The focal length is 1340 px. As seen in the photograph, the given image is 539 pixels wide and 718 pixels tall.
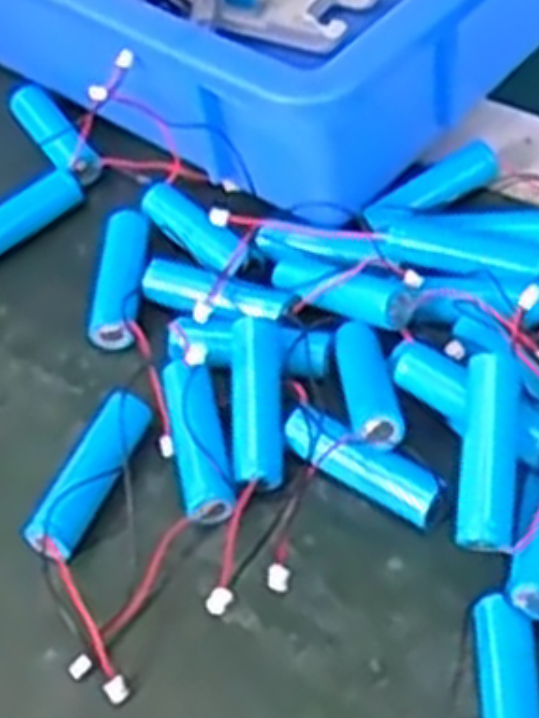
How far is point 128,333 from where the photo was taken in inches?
16.82

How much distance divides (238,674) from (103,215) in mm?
173

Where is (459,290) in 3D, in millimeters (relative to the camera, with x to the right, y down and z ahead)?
(58, -21, 408)

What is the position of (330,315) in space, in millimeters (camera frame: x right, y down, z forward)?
(19, -14, 413)

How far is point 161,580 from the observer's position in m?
0.38

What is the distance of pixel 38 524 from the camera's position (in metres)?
0.38

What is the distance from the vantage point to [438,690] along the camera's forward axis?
0.34 metres

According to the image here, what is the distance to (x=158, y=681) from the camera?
1.183ft

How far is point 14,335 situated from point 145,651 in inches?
4.95

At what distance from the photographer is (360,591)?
368 mm

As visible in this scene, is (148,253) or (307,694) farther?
(148,253)

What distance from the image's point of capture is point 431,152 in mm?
456

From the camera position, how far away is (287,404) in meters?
0.39

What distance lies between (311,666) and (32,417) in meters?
0.12

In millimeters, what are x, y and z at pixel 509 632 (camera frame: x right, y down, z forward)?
(60, 68, 341)

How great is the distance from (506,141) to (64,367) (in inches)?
6.68

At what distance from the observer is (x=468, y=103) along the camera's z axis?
46.1cm

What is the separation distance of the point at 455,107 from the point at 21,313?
0.530 feet
